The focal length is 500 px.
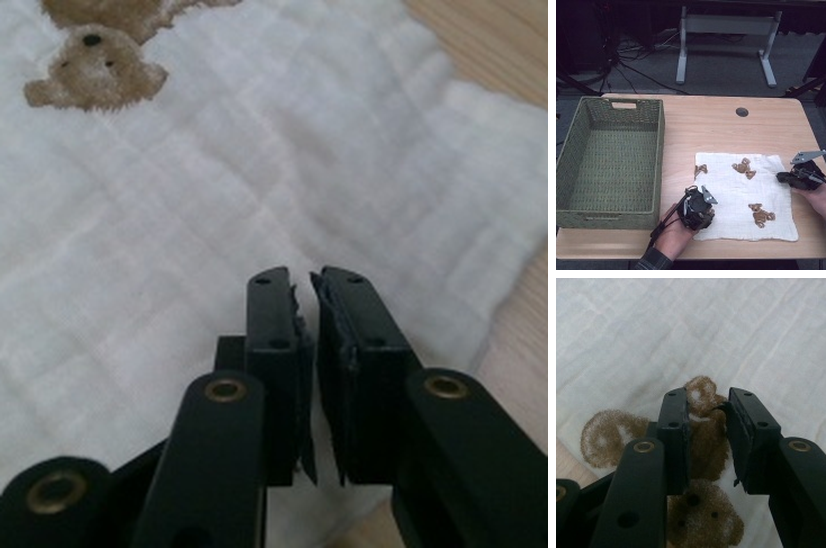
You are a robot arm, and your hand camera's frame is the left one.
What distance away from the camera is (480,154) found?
13.2 centimetres

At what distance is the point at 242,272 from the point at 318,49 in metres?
0.079

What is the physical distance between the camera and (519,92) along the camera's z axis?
14.0 cm

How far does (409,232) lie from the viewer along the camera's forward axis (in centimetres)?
12.4

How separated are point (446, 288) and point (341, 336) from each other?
5.1 cm

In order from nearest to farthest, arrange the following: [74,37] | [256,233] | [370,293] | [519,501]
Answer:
[519,501], [370,293], [256,233], [74,37]

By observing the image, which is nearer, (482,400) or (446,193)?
(482,400)

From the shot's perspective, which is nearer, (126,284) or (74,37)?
(126,284)

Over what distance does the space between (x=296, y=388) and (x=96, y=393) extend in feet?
0.135

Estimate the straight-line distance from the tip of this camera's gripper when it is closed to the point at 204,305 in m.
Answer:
0.024

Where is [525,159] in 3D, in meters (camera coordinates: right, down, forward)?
(0.067, -0.030, 0.132)

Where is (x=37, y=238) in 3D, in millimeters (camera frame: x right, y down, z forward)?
(-52, -8, 107)

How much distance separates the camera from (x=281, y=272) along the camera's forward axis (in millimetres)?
99

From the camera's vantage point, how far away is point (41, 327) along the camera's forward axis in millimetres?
97

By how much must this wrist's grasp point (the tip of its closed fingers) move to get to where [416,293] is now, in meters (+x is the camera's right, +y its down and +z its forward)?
(0.028, -0.002, 0.006)

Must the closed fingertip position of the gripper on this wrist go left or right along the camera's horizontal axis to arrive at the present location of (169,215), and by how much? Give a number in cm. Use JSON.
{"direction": "left", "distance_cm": 2.9}

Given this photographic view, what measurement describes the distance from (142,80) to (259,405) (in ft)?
0.355

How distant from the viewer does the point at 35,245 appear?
106mm

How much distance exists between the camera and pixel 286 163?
12.9cm

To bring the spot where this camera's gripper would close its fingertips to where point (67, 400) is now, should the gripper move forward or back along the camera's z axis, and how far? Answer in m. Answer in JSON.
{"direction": "back", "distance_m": 0.021}

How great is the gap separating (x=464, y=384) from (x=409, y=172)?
0.074 meters

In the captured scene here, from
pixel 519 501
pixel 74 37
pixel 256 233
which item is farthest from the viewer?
pixel 74 37

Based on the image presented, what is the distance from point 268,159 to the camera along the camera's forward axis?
5.11 inches

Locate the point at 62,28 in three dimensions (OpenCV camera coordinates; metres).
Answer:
(-0.062, -0.072, 0.144)

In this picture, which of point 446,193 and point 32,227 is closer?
point 32,227

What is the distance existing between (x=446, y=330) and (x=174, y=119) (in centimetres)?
8.8

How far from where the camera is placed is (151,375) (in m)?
0.093
